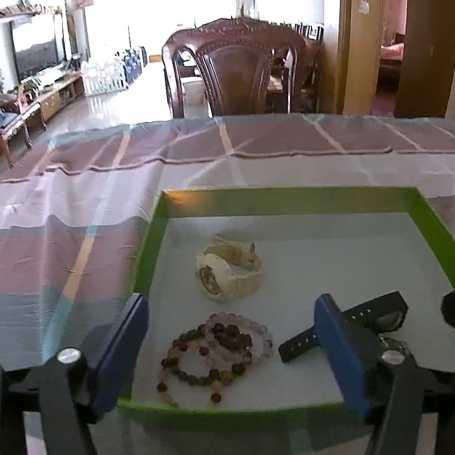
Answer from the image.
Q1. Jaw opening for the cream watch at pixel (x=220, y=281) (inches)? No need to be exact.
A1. About 2 in.

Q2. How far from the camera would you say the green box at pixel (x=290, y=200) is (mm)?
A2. About 292 mm.

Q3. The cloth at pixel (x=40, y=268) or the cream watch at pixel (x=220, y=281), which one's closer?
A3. Pretty sure it's the cream watch.

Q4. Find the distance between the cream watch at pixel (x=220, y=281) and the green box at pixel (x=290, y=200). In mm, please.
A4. The distance is about 109 mm.

